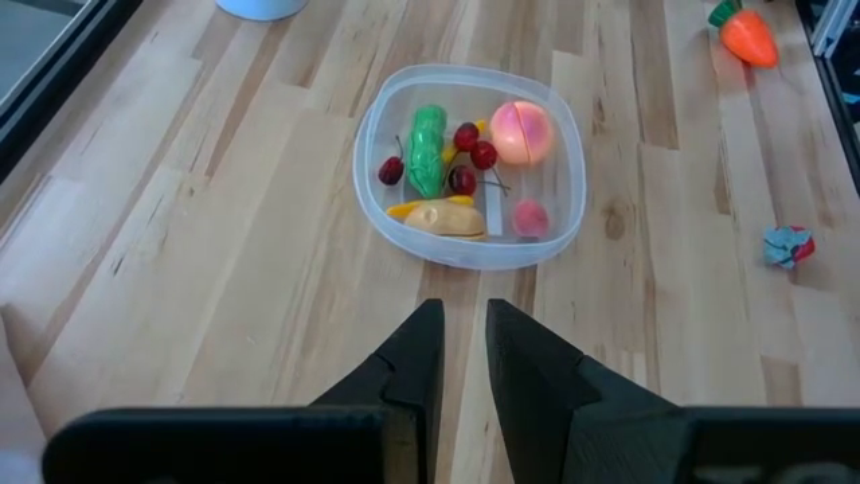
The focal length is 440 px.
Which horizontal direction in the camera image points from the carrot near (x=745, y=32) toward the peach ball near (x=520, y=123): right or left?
left
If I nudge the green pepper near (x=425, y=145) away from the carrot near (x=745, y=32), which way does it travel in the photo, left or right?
left
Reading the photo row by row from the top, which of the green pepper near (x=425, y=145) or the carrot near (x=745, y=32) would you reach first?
the carrot
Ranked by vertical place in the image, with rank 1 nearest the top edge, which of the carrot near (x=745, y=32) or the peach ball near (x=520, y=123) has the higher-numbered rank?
the peach ball
